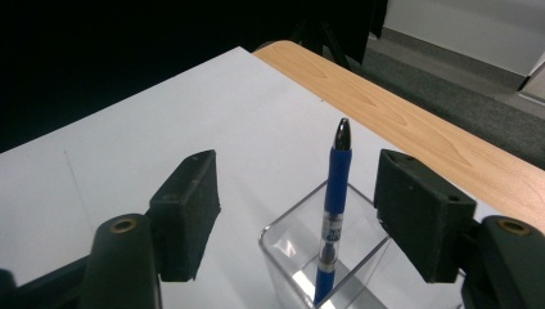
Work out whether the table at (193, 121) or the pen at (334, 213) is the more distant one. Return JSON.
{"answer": "table"}

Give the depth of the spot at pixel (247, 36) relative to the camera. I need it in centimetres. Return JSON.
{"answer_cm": 111.7}

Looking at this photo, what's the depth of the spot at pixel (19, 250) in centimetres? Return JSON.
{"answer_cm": 26.2}

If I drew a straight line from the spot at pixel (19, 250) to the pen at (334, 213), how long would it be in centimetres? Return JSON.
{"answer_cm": 29.8}

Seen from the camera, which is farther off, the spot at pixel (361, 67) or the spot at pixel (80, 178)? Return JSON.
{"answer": "spot at pixel (361, 67)"}

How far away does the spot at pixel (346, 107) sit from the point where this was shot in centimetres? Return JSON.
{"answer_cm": 38.5}

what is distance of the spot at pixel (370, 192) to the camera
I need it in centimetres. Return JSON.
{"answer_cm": 27.6}

